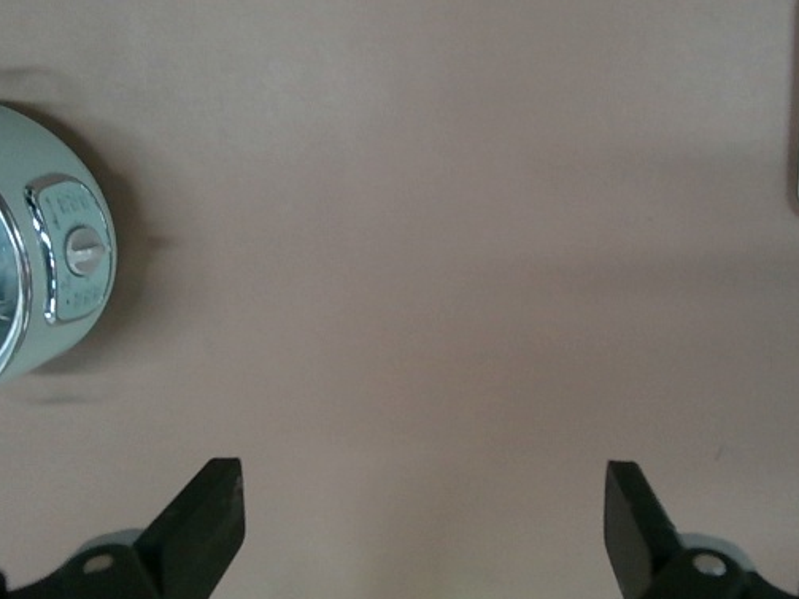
lateral correction for the pot at pixel (21, 272)	left 31.6 centimeters
in-hand camera vertical offset from the gripper's centerline to the pot at pixel (21, 272)	up 2.8 centimeters
fingertips to the pot at pixel (21, 272) along approach axis	29.0 centimeters
